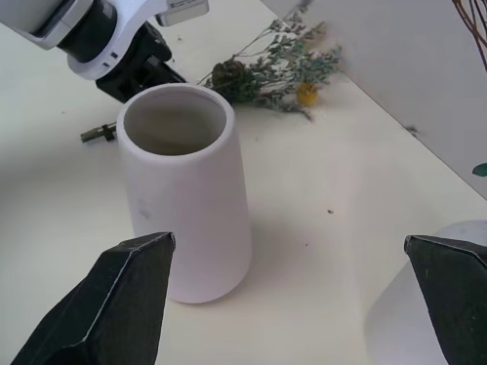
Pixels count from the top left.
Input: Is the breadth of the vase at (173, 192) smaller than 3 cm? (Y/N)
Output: N
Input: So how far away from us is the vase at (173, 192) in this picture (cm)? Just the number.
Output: 18.8
